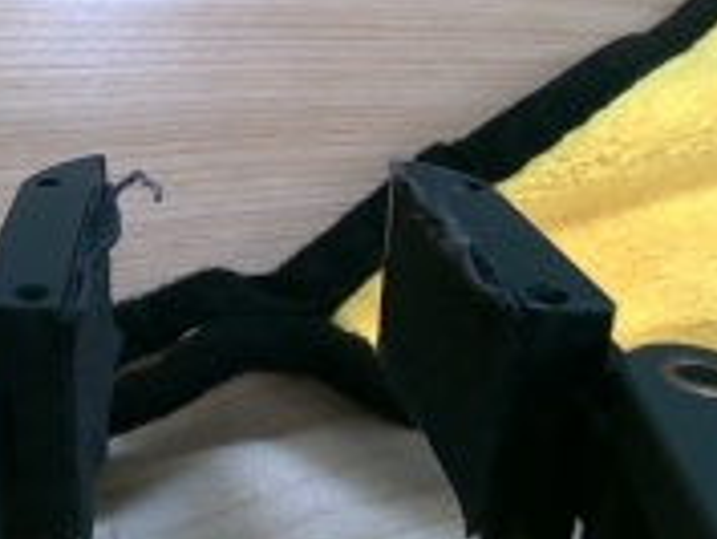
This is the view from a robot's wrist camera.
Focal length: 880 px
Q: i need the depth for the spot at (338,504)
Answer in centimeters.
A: About 13.5 cm from the camera.
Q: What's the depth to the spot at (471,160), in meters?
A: I'd say 0.182 m.
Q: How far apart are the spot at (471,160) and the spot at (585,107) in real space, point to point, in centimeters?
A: About 3.4 cm.
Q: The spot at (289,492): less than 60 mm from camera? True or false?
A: False.
